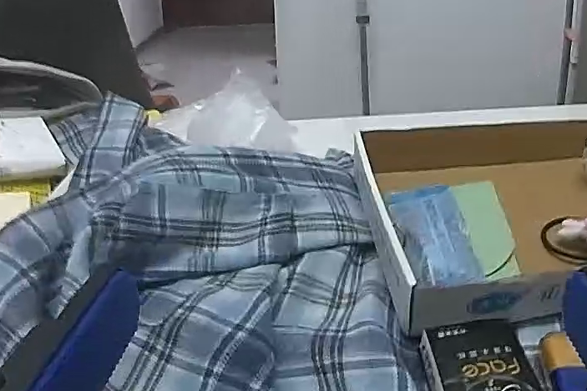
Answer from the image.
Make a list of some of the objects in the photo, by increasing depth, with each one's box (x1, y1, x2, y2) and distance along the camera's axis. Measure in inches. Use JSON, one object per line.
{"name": "blue tissue pack", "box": [385, 184, 485, 286], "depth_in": 11.1}
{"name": "clear plastic bag", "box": [155, 69, 297, 153], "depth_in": 17.0}

